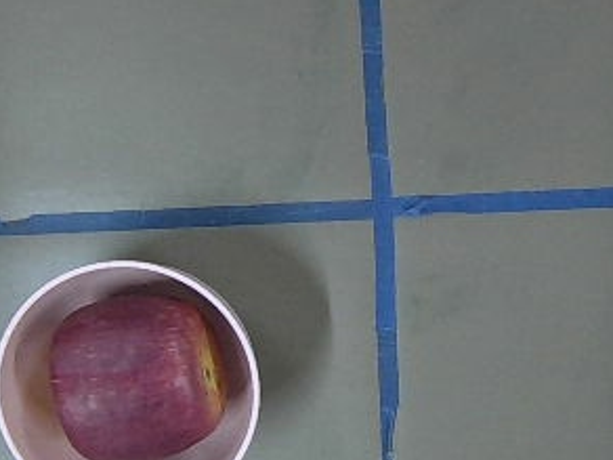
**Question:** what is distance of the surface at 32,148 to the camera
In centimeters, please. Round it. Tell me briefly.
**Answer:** The surface at 32,148 lies at roughly 49 centimeters from the camera.

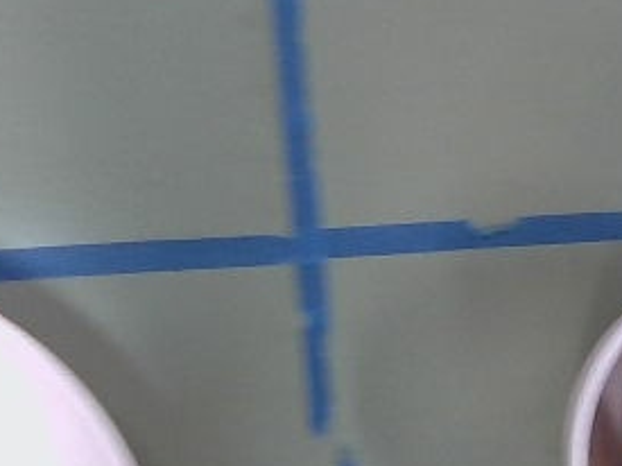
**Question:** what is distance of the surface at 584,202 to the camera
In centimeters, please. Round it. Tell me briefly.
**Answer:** The surface at 584,202 lies at roughly 35 centimeters from the camera.

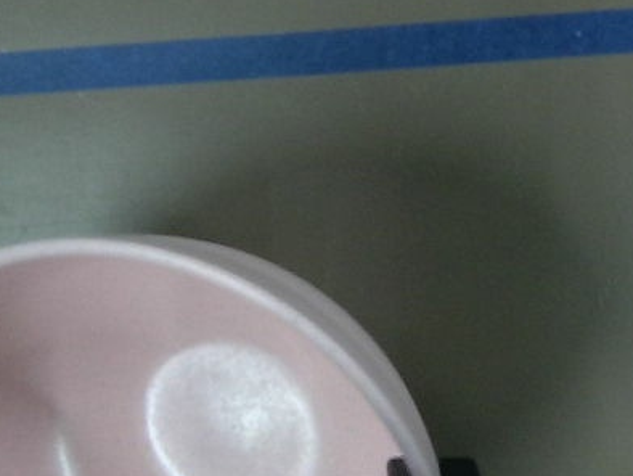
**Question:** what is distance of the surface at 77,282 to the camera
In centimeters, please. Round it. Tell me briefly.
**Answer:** The surface at 77,282 lies at roughly 16 centimeters from the camera.

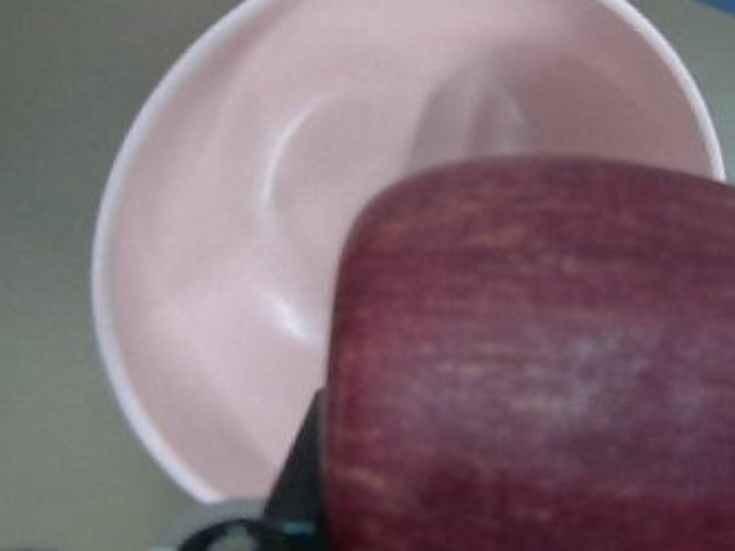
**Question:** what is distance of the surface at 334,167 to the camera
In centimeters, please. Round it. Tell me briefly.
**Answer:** The surface at 334,167 lies at roughly 24 centimeters from the camera.

